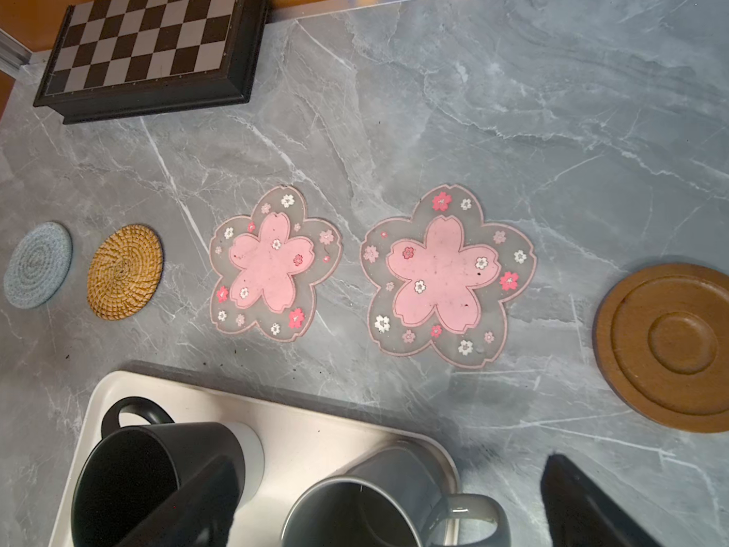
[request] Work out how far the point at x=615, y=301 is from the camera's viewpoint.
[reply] 247 millimeters
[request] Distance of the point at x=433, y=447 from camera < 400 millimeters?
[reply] Yes
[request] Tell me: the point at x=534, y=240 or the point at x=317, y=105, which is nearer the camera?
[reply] The point at x=534, y=240
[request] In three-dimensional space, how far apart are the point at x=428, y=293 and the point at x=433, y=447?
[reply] 116 millimeters
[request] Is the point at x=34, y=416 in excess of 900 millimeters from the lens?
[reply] No
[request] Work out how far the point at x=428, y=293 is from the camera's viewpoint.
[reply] 305 millimeters
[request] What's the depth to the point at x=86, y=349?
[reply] 422 millimeters
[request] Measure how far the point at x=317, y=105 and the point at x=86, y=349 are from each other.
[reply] 371 millimeters
